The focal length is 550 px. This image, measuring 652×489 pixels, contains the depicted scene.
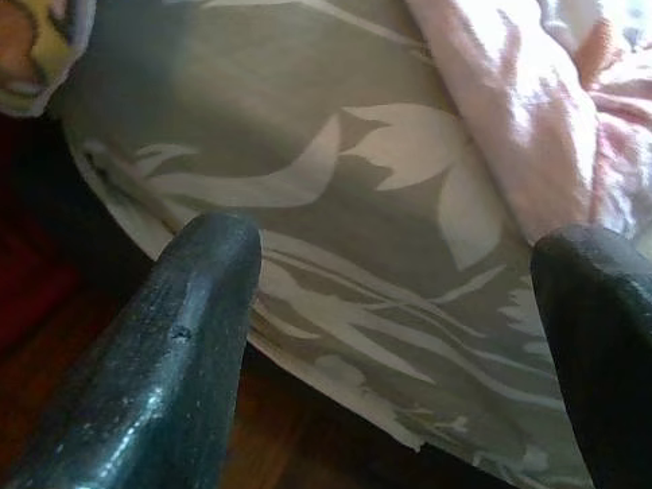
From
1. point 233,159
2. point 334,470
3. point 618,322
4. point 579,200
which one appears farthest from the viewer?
point 334,470

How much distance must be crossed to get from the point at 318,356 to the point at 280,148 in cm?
14.8

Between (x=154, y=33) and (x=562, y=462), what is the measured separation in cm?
30.1

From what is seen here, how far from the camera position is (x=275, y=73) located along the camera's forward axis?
0.668ft

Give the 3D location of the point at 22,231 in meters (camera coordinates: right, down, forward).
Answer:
(-0.252, -0.012, 0.464)

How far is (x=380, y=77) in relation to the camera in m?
0.198

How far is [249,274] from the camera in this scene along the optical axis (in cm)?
9.1

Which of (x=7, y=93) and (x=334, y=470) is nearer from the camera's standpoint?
(x=7, y=93)

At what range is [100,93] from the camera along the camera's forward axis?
9.08 inches

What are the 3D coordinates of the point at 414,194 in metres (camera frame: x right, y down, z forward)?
(0.033, -0.019, 0.204)

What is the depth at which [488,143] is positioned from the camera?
182 millimetres

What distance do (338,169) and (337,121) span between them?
0.018 m

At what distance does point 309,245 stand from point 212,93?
0.259 ft

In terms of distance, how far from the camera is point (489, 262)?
0.204 m

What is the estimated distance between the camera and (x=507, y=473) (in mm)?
343

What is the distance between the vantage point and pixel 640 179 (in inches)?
6.70

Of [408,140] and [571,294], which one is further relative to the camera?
[408,140]

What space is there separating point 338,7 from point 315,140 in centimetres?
5.0

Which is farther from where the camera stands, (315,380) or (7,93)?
(315,380)

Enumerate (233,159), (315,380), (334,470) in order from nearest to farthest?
(233,159)
(315,380)
(334,470)

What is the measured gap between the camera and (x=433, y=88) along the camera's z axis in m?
0.194

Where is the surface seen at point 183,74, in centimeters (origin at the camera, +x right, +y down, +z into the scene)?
(-5.5, -6.6, 21.1)

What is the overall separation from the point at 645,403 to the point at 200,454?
0.177 feet
